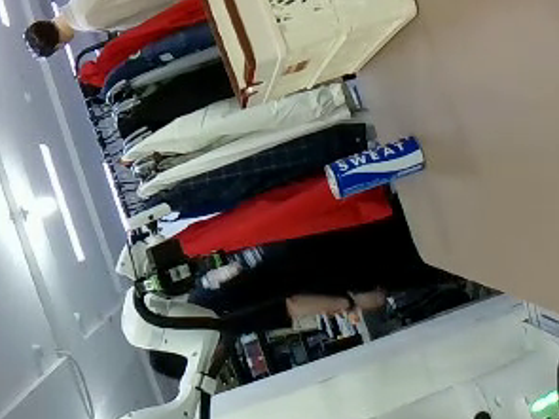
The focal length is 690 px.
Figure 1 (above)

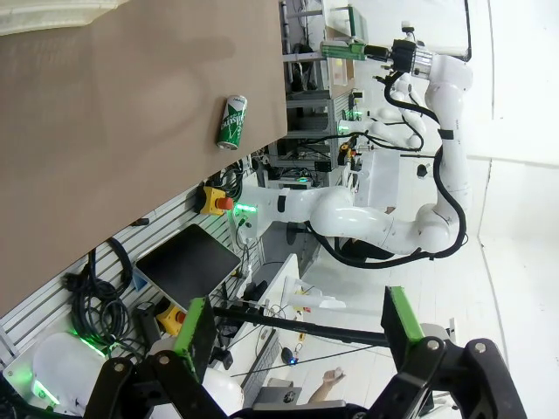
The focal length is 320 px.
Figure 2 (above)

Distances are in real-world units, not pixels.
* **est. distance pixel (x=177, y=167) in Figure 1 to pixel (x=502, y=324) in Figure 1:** 116cm.
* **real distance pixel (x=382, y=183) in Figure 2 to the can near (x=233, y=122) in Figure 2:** 235cm.
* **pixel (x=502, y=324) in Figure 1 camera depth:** 211cm.
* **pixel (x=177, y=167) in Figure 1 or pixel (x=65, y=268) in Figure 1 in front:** Pixel (x=177, y=167) in Figure 1.
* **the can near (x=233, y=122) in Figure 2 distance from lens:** 73cm.
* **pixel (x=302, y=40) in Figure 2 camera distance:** 375cm.
